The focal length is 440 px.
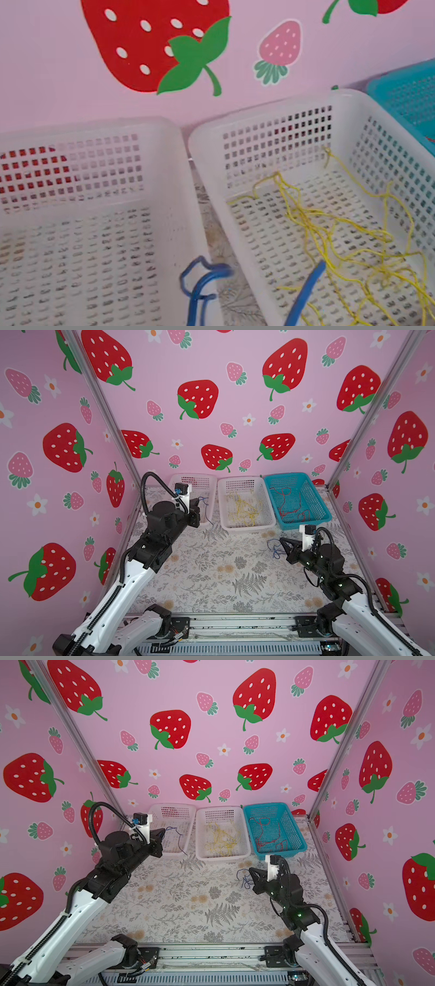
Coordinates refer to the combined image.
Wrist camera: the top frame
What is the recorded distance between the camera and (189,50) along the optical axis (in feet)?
1.878

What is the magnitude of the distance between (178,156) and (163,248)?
10.6 centimetres

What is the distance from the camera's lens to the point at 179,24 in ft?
1.793

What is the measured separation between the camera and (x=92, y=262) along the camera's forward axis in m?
0.537

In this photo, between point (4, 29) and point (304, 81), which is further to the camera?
point (304, 81)

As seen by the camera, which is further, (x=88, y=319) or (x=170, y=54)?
(x=170, y=54)

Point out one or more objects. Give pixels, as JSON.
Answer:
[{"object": "blue cable", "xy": [300, 299]}]

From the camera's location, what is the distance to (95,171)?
57.1 cm

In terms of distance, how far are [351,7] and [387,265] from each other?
1.082 feet

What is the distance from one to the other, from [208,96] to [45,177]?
0.742 ft

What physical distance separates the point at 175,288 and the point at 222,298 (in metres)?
0.053

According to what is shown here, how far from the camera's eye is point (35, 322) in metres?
0.490

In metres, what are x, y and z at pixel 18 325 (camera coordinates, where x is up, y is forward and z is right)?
(-0.148, 0.488, -0.195)

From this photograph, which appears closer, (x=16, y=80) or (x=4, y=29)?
(x=4, y=29)

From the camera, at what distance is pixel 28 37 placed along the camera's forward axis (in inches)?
20.08

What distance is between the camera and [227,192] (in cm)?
59.3

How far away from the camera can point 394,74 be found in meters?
0.623

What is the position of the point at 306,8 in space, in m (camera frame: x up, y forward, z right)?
(0.199, 0.576, 0.124)
